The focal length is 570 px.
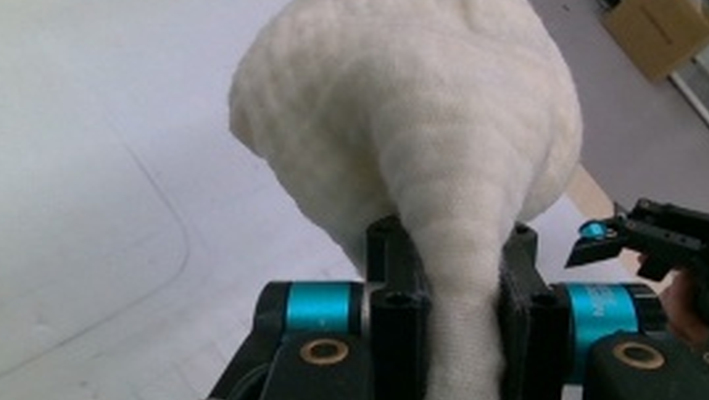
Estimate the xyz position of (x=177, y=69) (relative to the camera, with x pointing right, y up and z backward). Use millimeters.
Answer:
(-102, 76, -345)

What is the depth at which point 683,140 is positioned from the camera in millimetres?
2735

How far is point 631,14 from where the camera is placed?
2845mm

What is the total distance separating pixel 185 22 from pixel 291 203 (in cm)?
13.8

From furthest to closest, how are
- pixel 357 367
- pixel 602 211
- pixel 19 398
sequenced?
pixel 602 211 → pixel 19 398 → pixel 357 367

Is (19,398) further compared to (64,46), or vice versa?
(64,46)

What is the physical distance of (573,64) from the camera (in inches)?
97.45

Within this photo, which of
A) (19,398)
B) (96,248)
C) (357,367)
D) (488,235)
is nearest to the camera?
(357,367)

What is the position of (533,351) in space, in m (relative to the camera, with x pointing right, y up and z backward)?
(0.025, -0.021, -0.076)

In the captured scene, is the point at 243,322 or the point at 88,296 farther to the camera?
the point at 243,322

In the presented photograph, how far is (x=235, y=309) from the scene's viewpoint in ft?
0.914

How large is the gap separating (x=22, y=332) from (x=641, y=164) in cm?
247.6

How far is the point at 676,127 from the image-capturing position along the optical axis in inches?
108.83

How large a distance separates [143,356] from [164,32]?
202 millimetres

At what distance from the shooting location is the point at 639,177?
223.0 centimetres

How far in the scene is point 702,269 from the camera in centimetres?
34.1

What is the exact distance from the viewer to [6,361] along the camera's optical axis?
218 millimetres

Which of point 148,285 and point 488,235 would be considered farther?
point 148,285

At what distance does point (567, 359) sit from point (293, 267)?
242 millimetres

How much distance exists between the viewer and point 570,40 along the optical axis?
2.611 m

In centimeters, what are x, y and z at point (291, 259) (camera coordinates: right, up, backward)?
(-3.4, -3.3, -31.3)

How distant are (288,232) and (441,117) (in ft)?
0.775

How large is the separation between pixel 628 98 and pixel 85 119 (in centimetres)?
276.2
